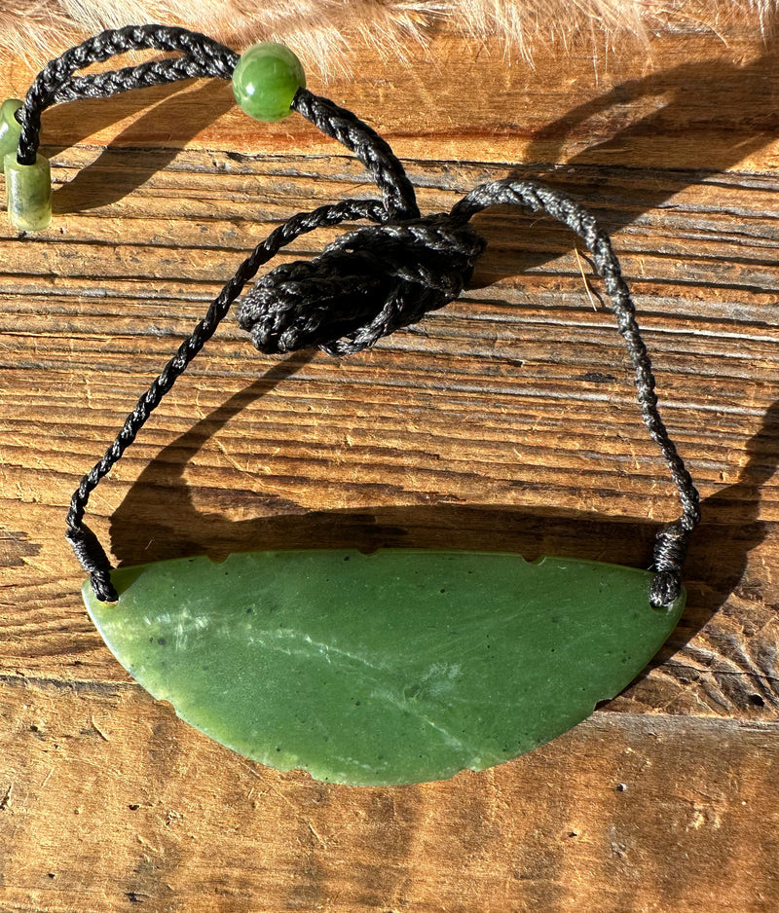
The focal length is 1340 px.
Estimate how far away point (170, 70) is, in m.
0.175
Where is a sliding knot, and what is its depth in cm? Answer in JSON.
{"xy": [360, 286], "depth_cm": 17.0}
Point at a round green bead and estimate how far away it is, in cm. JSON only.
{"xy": [267, 81], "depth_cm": 17.1}
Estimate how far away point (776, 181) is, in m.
0.184
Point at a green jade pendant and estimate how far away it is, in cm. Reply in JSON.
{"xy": [381, 651], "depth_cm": 18.0}
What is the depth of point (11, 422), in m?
0.186
